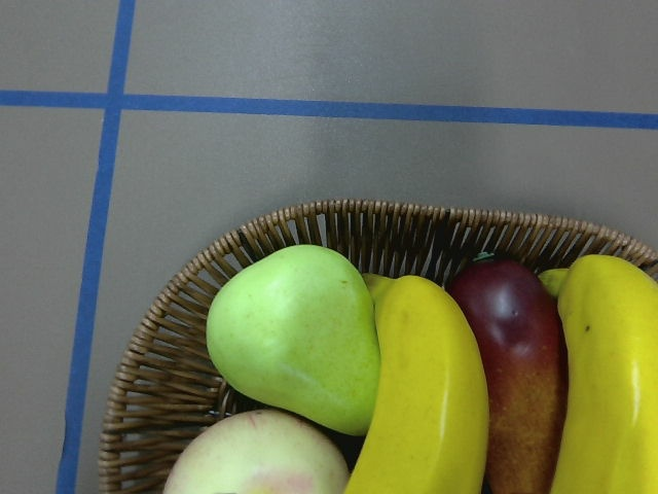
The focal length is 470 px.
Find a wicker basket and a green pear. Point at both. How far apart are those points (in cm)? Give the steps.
Wicker basket: at (168, 393), depth ≈ 23.3 cm
Green pear: at (291, 334), depth ≈ 19.1 cm
Gap across the image ≈ 7.4 cm
Depth gap = 23.3 - 19.1 = 4.2 cm
Distance = sqrt(gap across the image^2 + depth gap^2) = sqrt(7.4^2 + 4.2^2) = 8.5 cm
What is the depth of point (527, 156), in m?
0.28
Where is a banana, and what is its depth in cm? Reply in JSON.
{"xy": [428, 432], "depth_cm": 15.2}
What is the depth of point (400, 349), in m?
0.17
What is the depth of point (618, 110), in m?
0.29
